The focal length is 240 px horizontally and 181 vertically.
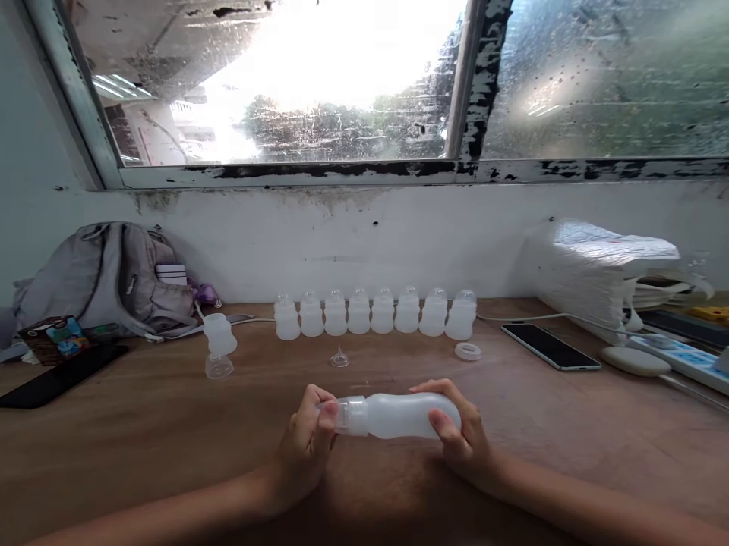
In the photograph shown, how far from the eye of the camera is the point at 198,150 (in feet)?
22.69

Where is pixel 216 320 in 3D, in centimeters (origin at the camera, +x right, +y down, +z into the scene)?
(-27.9, 12.0, 41.9)

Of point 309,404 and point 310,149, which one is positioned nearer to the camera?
point 309,404

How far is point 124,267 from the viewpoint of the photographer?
508mm

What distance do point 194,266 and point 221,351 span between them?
1.261 ft

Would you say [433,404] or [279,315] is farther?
[279,315]

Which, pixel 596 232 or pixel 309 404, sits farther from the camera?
pixel 596 232

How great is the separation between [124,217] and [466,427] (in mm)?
861

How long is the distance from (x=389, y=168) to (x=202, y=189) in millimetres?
473

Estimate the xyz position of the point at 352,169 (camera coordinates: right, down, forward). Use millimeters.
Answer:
(-33, -342, 606)

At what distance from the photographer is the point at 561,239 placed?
2.019 ft

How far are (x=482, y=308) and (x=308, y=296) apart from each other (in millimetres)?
509

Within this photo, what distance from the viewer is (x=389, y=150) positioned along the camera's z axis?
0.61m

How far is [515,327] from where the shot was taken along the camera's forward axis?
0.59 metres

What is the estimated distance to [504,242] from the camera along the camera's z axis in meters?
0.72

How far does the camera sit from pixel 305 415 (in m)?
0.24

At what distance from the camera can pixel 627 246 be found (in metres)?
0.51

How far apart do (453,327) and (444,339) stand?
0.04 meters

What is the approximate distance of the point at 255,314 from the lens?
2.021 ft

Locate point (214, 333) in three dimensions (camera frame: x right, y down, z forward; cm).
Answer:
(-27.8, 14.9, 41.3)

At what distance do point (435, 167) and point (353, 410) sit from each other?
69.1 cm
